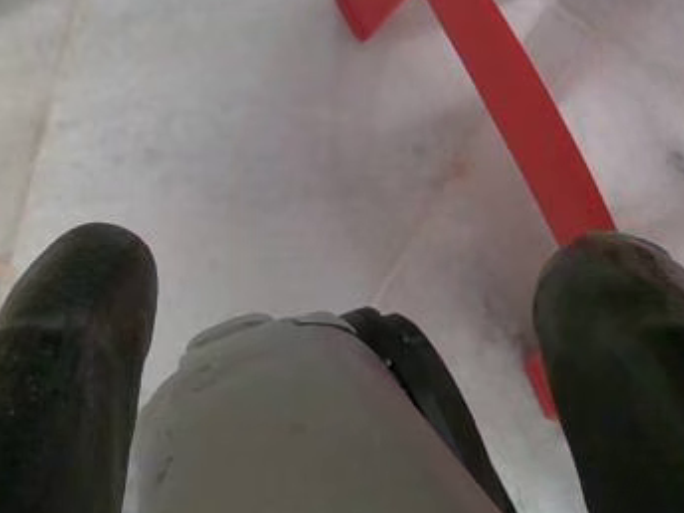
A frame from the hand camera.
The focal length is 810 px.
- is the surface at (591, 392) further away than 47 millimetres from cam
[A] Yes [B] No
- A
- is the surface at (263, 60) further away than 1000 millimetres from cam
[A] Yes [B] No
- B
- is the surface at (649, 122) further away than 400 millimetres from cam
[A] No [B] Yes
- B
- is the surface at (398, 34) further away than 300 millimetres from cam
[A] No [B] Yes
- B
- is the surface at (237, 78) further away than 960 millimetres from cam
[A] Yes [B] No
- B
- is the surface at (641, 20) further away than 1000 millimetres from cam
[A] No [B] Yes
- A
